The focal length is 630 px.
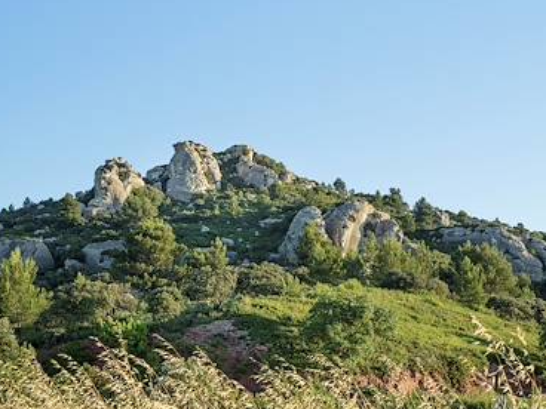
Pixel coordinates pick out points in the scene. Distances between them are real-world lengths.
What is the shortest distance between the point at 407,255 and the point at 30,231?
137 feet

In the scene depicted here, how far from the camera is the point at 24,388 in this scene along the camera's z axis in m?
6.33

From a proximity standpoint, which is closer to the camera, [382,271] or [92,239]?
[382,271]

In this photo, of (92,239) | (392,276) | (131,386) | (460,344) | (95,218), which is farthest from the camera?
(95,218)

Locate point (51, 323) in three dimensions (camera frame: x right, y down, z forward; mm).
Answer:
(-12496, 6742, 34092)

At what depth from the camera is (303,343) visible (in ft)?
70.9

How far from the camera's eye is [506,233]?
65405 mm

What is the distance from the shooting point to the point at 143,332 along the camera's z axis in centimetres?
2215

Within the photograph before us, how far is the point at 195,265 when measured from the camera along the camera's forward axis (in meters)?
43.2

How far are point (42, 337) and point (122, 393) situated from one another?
21175mm

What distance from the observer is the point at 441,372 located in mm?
21920

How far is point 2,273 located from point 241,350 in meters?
21.9

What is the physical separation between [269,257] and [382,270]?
13.8 metres

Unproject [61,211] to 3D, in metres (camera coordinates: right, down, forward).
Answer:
(-25.18, 0.85, 72.82)

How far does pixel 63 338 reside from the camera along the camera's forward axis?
2422cm

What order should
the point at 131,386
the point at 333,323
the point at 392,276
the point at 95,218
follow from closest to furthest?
1. the point at 131,386
2. the point at 333,323
3. the point at 392,276
4. the point at 95,218

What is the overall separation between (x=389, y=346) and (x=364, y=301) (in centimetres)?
197

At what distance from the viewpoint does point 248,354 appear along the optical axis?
20.8m

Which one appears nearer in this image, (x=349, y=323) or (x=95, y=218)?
(x=349, y=323)

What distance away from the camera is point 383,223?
221 ft

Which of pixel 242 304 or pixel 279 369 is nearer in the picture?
pixel 279 369

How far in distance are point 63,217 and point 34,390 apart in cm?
6998

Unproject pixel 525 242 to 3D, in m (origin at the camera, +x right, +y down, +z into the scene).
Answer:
(25.63, 4.00, 65.96)
